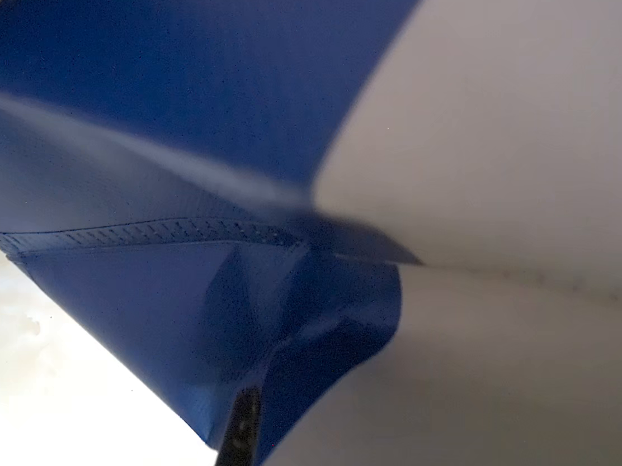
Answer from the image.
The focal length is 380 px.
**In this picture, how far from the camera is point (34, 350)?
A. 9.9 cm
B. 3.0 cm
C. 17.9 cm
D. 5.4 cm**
C

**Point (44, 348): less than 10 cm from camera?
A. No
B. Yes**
A

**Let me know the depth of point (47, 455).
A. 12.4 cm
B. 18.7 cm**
B

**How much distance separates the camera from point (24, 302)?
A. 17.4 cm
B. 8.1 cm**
A

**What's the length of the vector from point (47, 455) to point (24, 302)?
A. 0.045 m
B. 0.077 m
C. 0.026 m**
B

